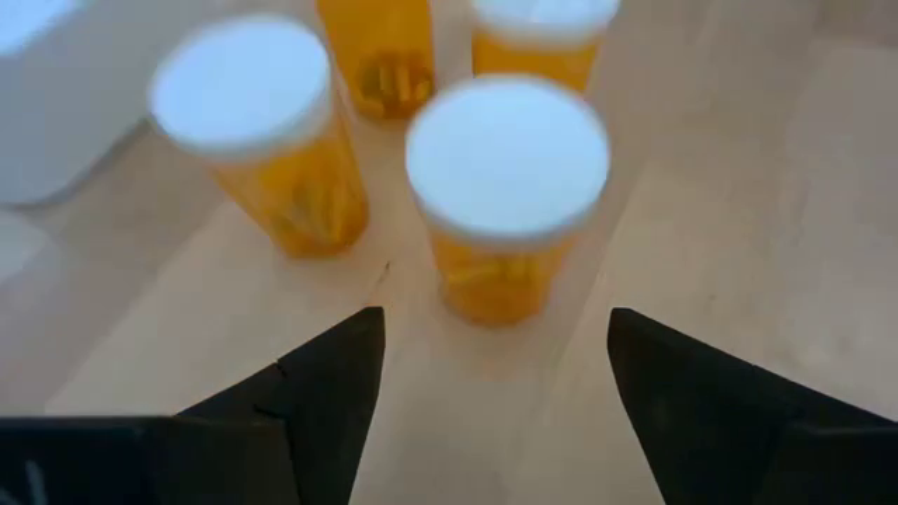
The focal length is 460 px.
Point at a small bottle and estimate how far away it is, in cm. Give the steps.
Location: (244, 104)
Edges: (223, 185), (331, 78)
Apparent size = √((331 - 223)² + (185 - 78)²) = 152 px
Real size ≈ 4.1 cm
Depth = focal length × real size / apparent size = 460 × 4.1 / 152 = 12.4 cm
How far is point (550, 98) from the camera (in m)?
0.112
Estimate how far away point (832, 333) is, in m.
0.148
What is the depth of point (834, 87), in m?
0.202
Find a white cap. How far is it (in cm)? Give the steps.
Location: (507, 145)
Edges: (406, 160), (608, 160)
Apparent size = 608 - 406 = 202 px
Real size ≈ 4.6 cm
Depth = focal length × real size / apparent size = 460 × 4.6 / 202 = 10.5 cm
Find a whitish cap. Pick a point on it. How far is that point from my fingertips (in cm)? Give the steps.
Where the fingertips would meet: pixel (495, 336), depth ≈ 11.0 cm
Whitish cap: pixel (550, 23), depth ≈ 13.0 cm
Forward = object depth - fingertip depth = 13.0 - 11.0 = 2.0 cm
Right of the fingertips ≈ 1.8 cm
Down from the fingertips ≈ -8.7 cm
Distance = √(forward² + right² + down²) = √(2.0² + 1.8² + (-8.7)²) = 9.1 cm
